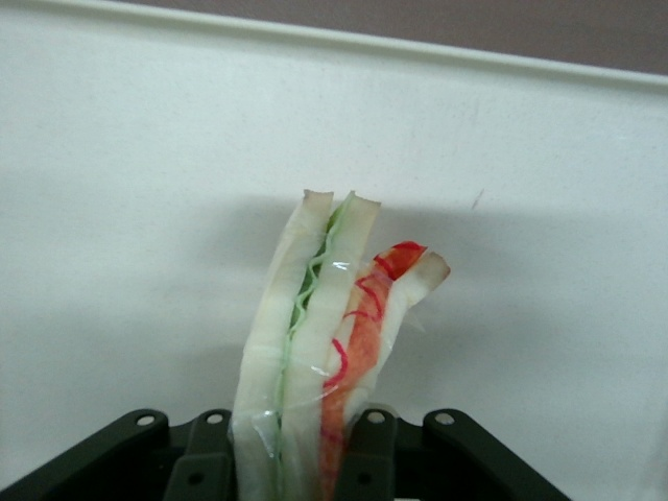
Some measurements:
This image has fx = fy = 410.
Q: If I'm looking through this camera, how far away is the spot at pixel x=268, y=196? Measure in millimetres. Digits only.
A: 179
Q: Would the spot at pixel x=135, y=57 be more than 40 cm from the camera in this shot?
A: nope
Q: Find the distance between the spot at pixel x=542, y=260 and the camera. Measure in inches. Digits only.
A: 7.6
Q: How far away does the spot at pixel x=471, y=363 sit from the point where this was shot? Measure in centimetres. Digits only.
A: 20.3
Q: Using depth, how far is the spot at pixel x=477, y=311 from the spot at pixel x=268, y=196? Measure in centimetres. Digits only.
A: 11.3
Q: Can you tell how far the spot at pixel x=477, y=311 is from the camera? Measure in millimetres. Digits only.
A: 197
